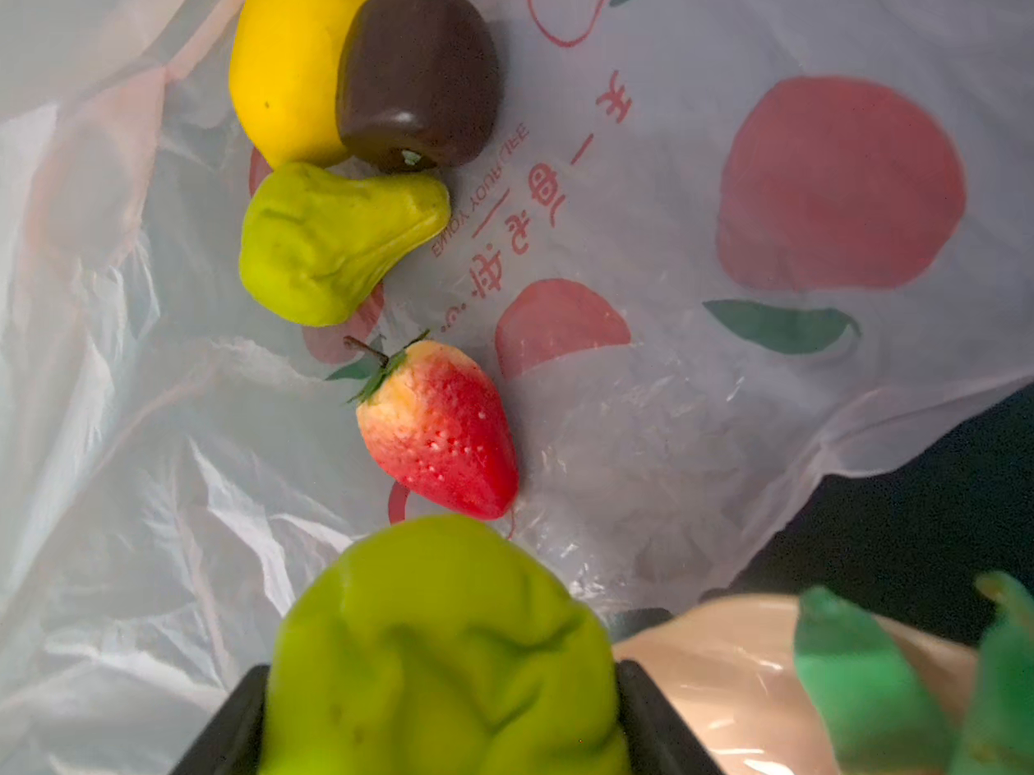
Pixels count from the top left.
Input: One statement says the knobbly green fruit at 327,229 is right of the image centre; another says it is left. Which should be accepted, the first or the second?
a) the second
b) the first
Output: a)
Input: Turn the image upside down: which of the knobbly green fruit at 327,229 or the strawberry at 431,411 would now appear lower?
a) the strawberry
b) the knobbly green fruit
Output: b)
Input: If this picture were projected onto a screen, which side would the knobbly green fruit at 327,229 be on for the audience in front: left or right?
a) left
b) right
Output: a)
